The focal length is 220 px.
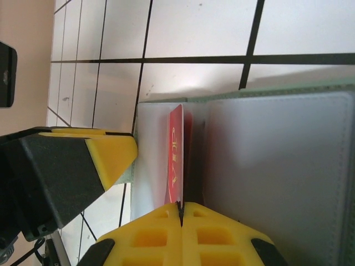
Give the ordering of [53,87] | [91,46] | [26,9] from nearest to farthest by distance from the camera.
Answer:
[91,46] < [53,87] < [26,9]

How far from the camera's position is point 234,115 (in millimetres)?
95

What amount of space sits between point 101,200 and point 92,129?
98 mm

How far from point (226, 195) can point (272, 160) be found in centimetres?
2.8

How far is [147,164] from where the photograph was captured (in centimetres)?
15.4

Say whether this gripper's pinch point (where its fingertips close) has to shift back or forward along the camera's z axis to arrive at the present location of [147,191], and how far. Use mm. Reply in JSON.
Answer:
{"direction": "forward", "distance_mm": 64}

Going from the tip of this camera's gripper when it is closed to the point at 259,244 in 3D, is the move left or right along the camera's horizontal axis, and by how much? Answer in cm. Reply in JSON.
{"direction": "right", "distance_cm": 2.0}

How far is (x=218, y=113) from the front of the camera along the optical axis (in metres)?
0.105

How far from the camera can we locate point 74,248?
31.7cm

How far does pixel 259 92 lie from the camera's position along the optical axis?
0.096m

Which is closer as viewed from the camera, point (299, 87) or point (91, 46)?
point (299, 87)

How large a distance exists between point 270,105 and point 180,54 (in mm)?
79

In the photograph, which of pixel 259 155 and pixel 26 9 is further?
pixel 26 9

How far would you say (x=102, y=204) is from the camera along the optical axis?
9.34 inches

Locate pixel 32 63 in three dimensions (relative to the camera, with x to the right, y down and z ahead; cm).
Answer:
(-34.2, -17.0, 51.3)

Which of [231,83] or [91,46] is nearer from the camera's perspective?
[231,83]

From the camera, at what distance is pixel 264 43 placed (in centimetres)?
9.7

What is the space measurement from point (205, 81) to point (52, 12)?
0.530 m

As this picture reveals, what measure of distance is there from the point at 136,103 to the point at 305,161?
141 millimetres

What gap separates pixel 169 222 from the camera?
0.073 metres

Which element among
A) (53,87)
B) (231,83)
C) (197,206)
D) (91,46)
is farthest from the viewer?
(53,87)

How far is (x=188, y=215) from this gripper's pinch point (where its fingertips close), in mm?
17

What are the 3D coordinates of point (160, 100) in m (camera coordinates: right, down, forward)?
(-0.012, -0.025, 0.158)

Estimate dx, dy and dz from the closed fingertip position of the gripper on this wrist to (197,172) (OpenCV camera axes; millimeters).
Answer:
(9, -14, 25)

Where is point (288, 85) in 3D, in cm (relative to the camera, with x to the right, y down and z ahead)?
(4.5, -2.0, 8.9)

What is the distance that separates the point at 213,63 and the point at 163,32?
0.190 feet

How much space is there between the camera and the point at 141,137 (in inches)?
6.54
